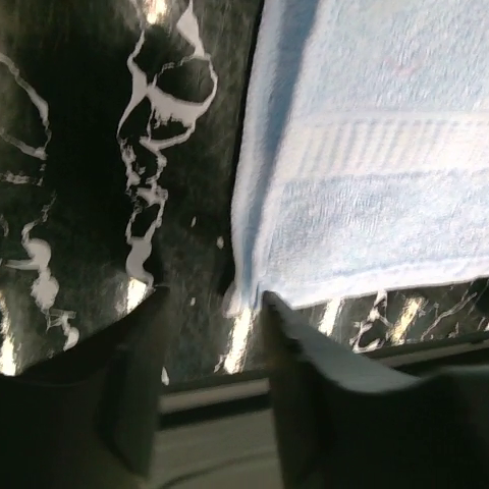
Query: What's the horizontal offset of the towel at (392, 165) from the tool tip in this view?
Result: 0.067 meters right
Query: How far forward of the tool tip is the towel, along the tool axis?
Result: 0.039 meters
